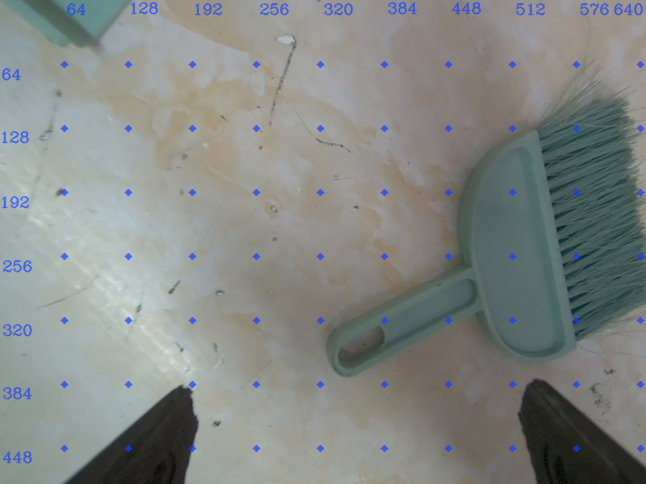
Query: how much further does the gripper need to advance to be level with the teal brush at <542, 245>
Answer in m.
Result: 0.10
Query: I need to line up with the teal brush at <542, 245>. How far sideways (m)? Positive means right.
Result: 0.10
